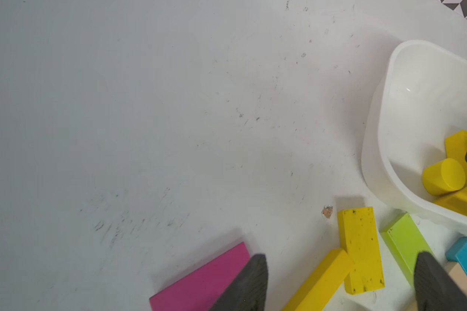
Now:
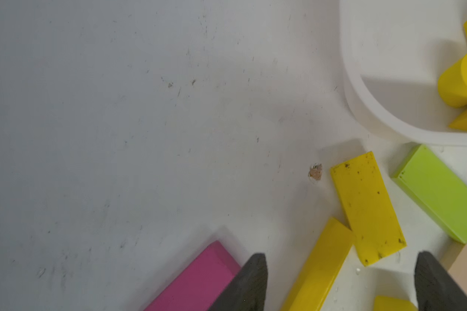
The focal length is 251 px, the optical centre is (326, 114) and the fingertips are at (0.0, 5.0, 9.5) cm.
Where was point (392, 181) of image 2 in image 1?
[380, 235]
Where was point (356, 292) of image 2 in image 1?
out of view
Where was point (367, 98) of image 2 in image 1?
[387, 165]
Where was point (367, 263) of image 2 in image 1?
[354, 293]
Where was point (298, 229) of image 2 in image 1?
[306, 251]
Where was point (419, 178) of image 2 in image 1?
[402, 237]
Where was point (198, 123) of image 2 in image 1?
[253, 148]
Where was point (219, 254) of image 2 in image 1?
[242, 254]
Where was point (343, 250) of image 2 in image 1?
[343, 273]
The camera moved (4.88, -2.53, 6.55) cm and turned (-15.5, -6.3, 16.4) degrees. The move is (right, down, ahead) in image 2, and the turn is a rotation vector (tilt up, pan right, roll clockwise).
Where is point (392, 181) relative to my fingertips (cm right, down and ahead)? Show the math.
In image 1: (380, 235)
Lens distortion: small, but non-square pixels can throw off triangulation
Estimated depth ≈ 18.2 cm
Right of the camera ≈ 4.7 cm
Down from the camera ≈ 4.5 cm
From the fingertips = (right, down, depth) - fingertips = (4.7, 4.5, 18.2) - (0.0, 5.0, 9.5) = (4.7, -0.5, 8.7) cm
Between the fingers? no
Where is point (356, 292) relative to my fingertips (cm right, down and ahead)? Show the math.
In image 1: out of view, so can't triangulate
Estimated depth ≈ 16.5 cm
Right of the camera ≈ 1.9 cm
Down from the camera ≈ 11.0 cm
From the fingertips = (right, down, depth) - fingertips = (1.9, 11.0, 16.5) - (0.0, 5.0, 9.5) = (1.9, 6.0, 7.0) cm
Between the fingers? no
